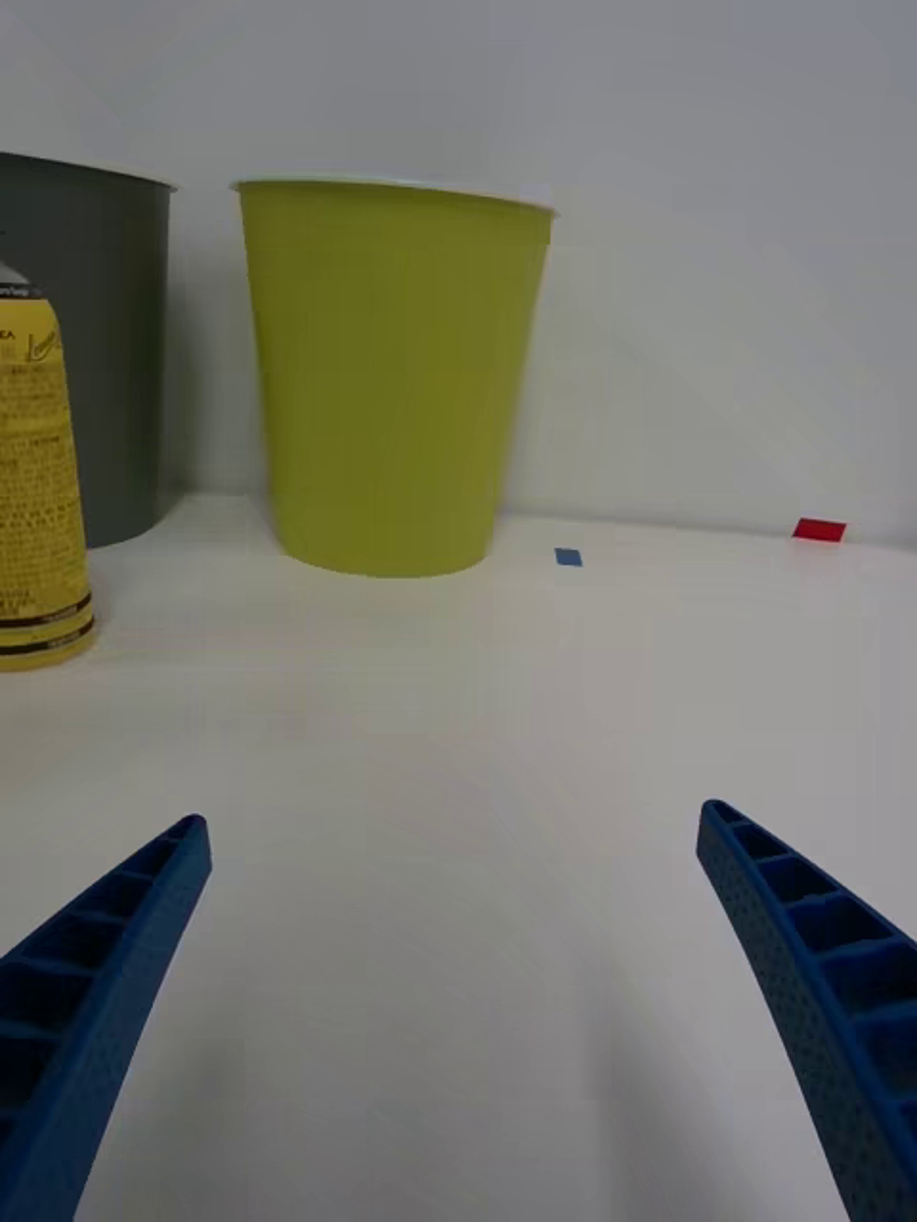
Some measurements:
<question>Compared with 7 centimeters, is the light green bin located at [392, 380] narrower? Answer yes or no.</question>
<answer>No.</answer>
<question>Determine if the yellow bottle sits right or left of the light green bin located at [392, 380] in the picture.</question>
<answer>Left.</answer>
